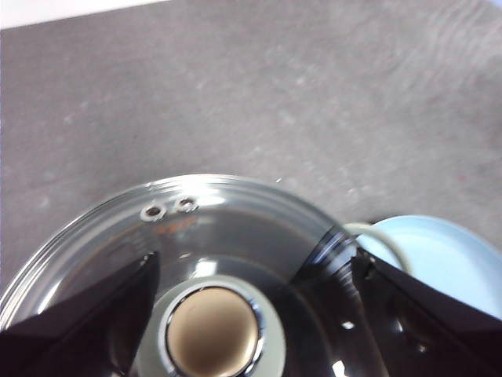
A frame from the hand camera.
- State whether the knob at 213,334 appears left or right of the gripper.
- Left.
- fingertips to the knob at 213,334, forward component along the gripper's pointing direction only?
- Approx. 1.8 centimetres.
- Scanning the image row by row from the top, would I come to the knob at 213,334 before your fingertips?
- No.
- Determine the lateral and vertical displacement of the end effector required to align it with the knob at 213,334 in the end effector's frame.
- Left by 2.0 centimetres, down by 4.3 centimetres.
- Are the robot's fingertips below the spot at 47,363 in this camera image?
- No.
